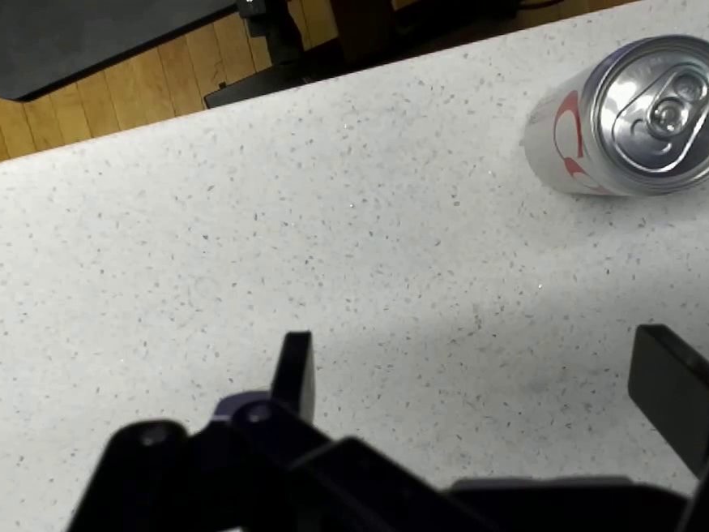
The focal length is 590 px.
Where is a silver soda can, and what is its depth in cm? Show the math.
Position in the image: (635, 130)
Edges: (634, 42), (634, 195)
Size in pixels = 195 − 42 = 153 px
Actual size ≈ 5.3 cm
Depth = focal length × actual size / size in pixels = 590 × 5.3 / 153 = 20.4 cm
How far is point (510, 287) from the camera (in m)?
0.324
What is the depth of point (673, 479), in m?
0.338
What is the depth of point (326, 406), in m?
0.339
